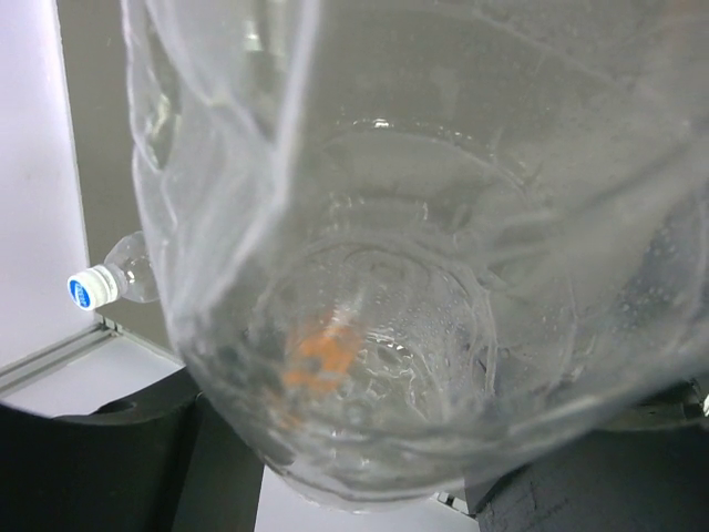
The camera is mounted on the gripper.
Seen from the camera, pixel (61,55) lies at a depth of 565 mm.
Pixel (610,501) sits 29 mm from the camera.
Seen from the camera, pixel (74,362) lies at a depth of 721 mm.
